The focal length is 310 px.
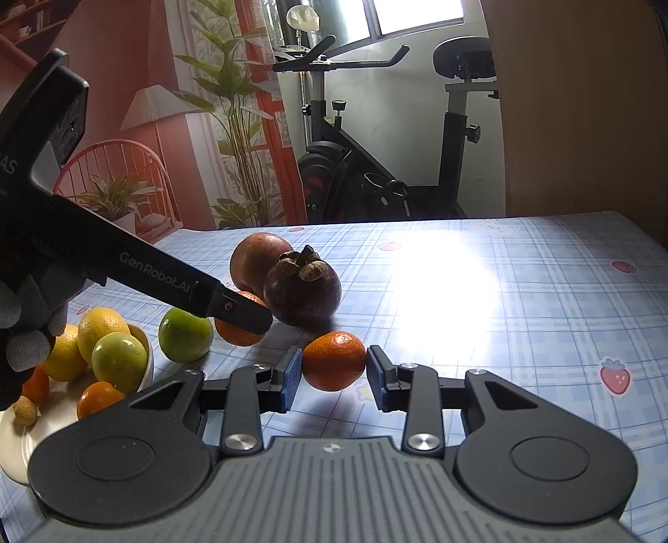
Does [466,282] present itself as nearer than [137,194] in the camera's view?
Yes

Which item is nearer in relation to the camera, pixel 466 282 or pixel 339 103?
pixel 466 282

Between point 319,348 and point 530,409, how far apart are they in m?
0.10

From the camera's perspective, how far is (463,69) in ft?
2.05

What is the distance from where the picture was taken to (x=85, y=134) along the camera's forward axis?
638mm

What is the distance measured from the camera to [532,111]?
0.36 meters

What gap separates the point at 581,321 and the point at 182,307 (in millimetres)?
255

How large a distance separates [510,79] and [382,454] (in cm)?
53.4

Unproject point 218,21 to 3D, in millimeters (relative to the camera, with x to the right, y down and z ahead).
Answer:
(-404, -911, 785)

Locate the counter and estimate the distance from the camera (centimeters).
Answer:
[522,301], 21.4 centimeters

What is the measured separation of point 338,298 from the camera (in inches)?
9.24

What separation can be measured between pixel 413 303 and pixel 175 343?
19.1 cm

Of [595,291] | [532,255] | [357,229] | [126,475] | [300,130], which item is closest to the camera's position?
[126,475]

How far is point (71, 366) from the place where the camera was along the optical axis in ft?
0.67

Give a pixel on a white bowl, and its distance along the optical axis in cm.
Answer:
(148, 373), 18.6 cm

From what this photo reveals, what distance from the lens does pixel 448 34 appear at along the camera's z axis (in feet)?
2.69

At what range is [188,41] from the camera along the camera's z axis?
2.461 ft

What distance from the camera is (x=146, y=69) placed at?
0.69 m

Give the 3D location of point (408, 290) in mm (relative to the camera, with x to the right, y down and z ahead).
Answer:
(68, 13, 266)
